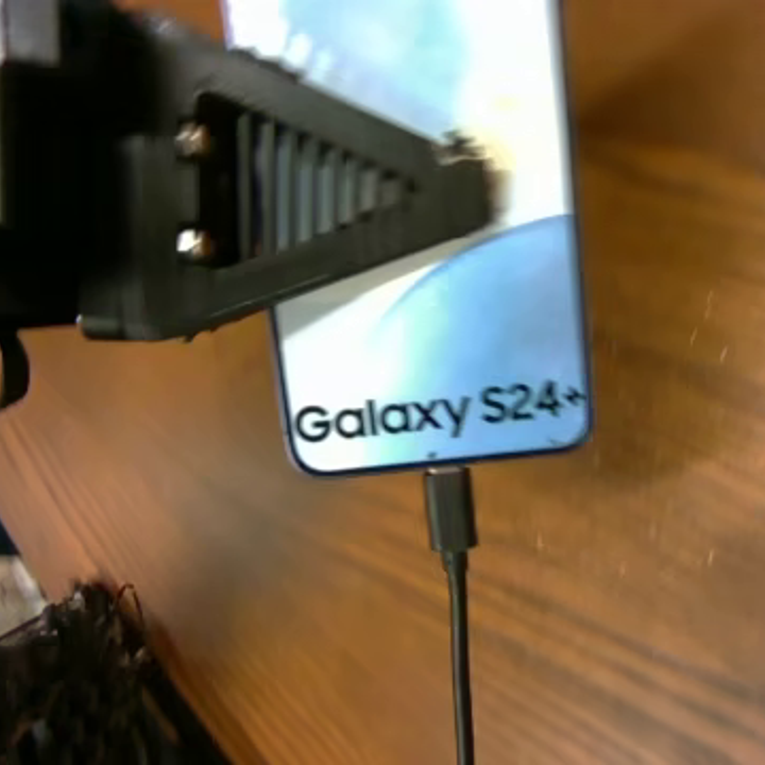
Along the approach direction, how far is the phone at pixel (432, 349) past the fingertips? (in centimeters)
7.7 centimeters.
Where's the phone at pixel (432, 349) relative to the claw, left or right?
Left.
